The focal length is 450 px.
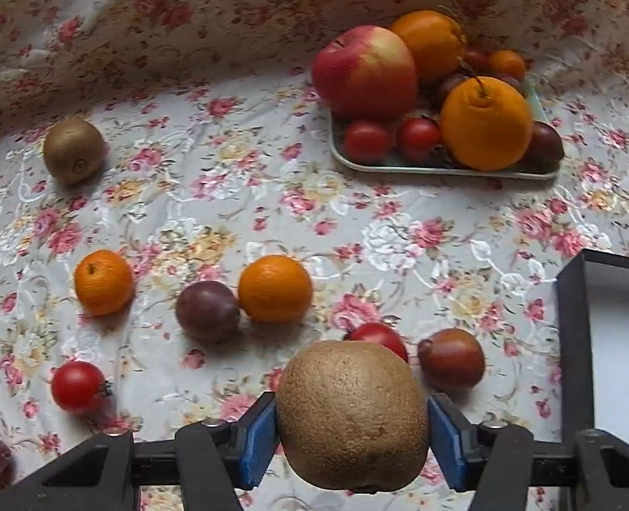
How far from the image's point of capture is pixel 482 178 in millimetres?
318

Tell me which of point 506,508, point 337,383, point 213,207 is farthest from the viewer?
point 213,207

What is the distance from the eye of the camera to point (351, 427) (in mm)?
113

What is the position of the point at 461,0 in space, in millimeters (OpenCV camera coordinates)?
(122, -228, 335)

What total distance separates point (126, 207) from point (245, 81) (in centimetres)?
15.3

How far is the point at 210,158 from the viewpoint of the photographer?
328mm

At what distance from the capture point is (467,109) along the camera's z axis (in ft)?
0.900

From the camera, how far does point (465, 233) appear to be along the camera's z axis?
29.2cm

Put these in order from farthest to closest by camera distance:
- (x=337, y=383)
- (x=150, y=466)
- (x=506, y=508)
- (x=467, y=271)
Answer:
(x=467, y=271) → (x=337, y=383) → (x=150, y=466) → (x=506, y=508)

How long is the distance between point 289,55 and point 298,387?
33.8cm

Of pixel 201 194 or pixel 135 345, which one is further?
pixel 201 194

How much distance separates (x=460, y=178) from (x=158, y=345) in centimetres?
23.9

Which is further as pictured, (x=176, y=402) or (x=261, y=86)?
(x=261, y=86)

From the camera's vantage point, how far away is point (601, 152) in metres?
0.335

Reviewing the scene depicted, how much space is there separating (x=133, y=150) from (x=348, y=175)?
0.173 m

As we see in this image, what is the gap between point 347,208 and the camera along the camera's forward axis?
0.303m

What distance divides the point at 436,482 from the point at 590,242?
0.205m

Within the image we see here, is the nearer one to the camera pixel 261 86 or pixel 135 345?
pixel 135 345

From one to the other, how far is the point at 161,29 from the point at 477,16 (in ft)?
0.902

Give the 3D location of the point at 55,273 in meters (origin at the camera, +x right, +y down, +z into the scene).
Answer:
(-0.185, 0.009, 0.283)

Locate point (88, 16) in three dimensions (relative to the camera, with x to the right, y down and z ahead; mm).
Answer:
(-196, -206, 309)

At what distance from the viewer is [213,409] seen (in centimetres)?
23.8

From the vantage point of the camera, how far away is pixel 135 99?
36.8 cm
